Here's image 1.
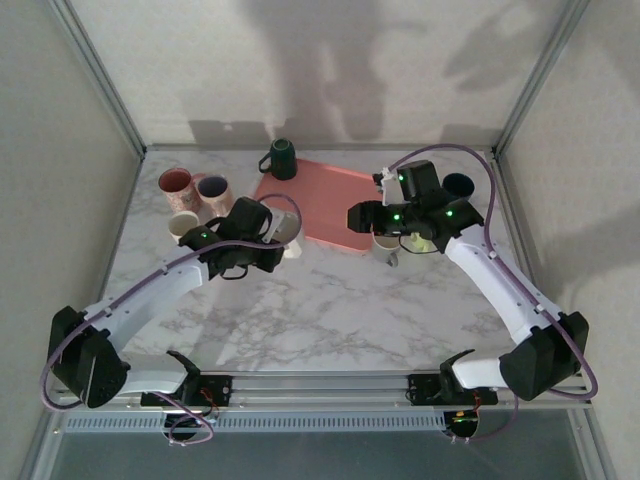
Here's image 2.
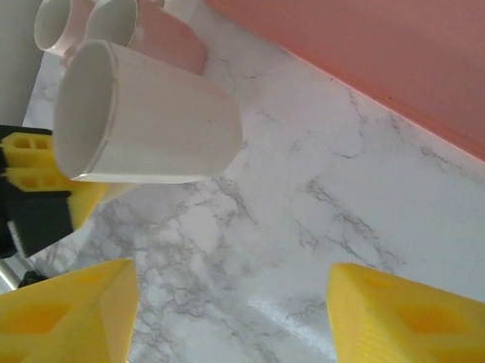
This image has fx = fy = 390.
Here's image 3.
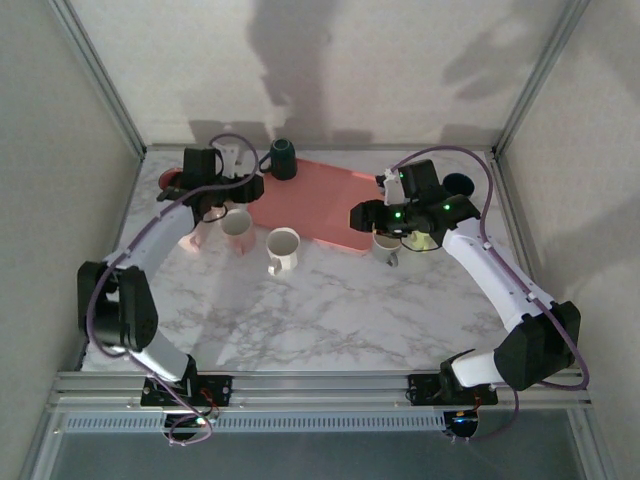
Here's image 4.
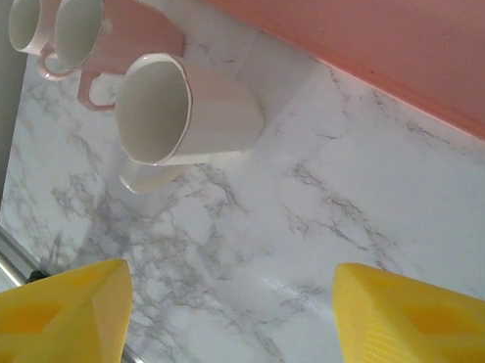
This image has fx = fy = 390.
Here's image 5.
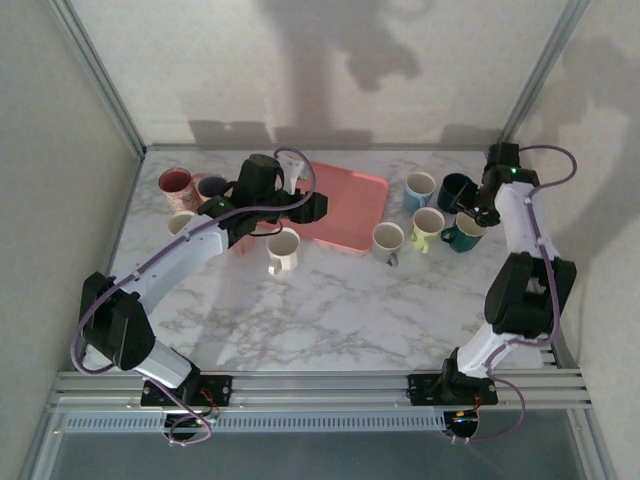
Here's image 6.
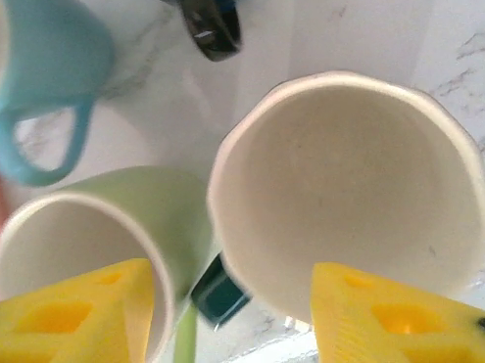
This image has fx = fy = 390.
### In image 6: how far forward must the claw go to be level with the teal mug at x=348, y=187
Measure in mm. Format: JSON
{"result_mm": 118}

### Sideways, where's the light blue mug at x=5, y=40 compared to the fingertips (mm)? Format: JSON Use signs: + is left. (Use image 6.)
{"left_mm": 88}

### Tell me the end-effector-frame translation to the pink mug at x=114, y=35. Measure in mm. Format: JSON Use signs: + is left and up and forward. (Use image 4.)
{"left_mm": 106, "up_mm": 7, "forward_mm": 275}

